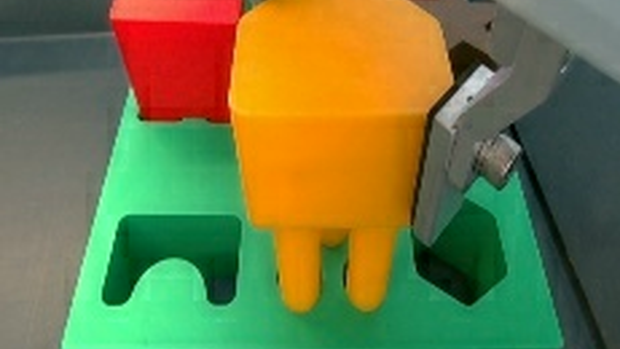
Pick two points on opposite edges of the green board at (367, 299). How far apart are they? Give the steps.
True size ≈ 23.0 cm
Opposite edges: (90, 240), (560, 341)
Apparent size = √((560 − 90)² + (341 − 240)²) = 481 px
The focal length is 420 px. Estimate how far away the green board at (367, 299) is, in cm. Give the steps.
Depth = focal length × true size / apparent size = 420 × 23.0 / 481 = 20.1 cm
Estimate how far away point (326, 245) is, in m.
0.212
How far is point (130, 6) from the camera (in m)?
0.206
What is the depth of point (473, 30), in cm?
21.5
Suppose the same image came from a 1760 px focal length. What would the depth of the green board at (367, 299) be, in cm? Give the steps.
Depth = focal length × true size / apparent size = 1760 × 23.0 / 481 = 84.2 cm
